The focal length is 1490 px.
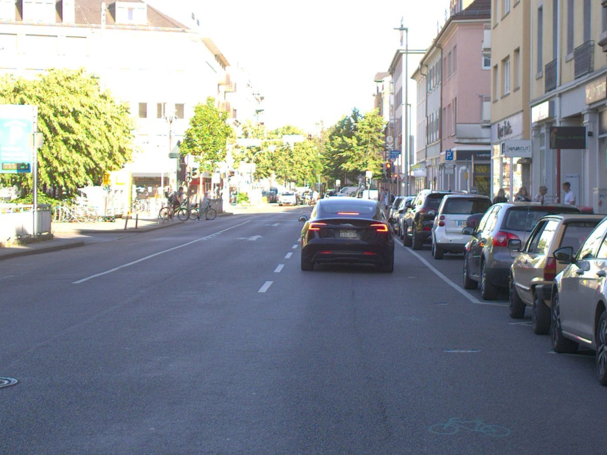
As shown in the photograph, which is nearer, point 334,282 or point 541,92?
point 334,282

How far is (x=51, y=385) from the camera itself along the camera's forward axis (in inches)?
441

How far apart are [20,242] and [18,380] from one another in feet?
85.5

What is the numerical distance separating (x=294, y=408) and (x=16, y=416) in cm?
188

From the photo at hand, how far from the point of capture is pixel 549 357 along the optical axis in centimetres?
1384

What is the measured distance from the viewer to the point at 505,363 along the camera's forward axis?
13.3 meters

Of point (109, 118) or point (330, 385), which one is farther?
point (109, 118)

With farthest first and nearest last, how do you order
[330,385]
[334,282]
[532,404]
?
[334,282], [330,385], [532,404]

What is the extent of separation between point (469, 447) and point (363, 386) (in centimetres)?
258

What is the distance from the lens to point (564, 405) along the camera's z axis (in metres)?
10.8

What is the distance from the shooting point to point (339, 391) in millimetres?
11162

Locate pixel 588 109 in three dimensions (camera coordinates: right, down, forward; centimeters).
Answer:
(840, -344, 4380)

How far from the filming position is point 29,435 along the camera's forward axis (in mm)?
9038

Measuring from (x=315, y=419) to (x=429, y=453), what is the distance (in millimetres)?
1417

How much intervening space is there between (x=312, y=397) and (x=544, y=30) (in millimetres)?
44034

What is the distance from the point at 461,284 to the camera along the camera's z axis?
2477 centimetres

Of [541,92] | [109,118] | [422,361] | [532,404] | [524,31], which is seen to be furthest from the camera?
[109,118]

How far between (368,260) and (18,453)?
22.9 m

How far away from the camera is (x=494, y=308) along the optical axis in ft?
64.8

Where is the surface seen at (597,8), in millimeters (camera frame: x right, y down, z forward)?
(7930, -5891, 40217)

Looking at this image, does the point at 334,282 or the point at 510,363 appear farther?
the point at 334,282

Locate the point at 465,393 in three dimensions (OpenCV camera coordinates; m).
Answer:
(1.22, 1.25, 11.24)

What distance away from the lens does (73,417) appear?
9710 millimetres
